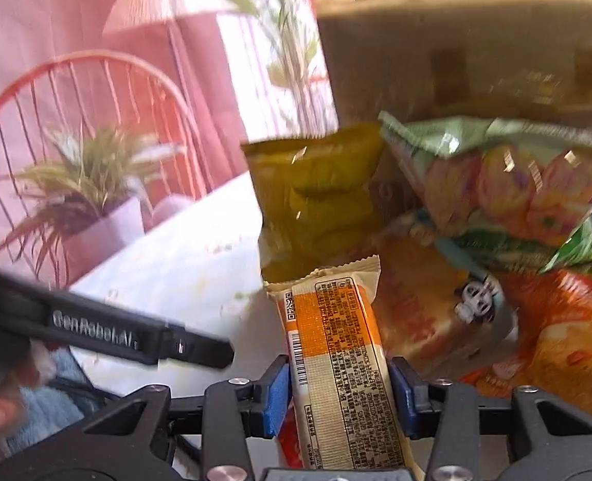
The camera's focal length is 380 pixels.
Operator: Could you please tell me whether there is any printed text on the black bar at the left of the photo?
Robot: Yes, there is.
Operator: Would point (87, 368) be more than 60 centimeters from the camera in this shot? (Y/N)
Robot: N
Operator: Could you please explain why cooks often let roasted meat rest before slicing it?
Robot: Resting helps the meat keep more of its juices when it is cut.
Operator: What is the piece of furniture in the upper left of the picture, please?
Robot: A chair with a rounded, spindled back
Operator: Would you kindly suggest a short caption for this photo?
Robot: Gripper holding a wrapped snack at a table
